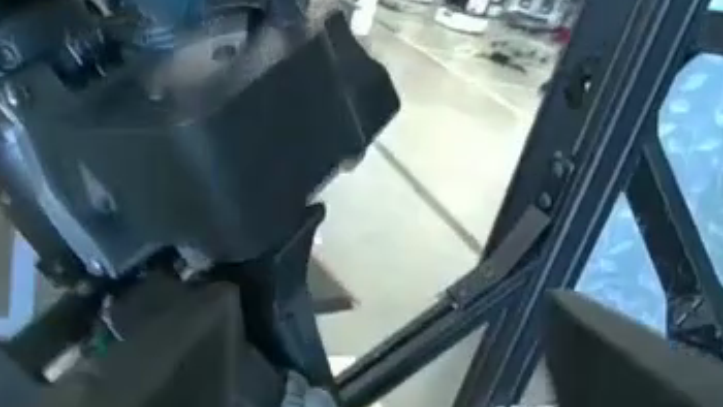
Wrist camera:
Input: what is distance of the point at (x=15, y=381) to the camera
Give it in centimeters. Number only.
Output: 14.4
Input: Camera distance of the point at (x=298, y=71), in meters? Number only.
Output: 0.147
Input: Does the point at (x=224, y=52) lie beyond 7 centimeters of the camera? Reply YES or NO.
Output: YES
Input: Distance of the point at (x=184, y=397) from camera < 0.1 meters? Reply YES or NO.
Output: YES
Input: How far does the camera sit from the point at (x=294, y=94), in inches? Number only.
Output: 5.8
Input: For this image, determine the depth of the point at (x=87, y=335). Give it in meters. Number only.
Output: 0.174
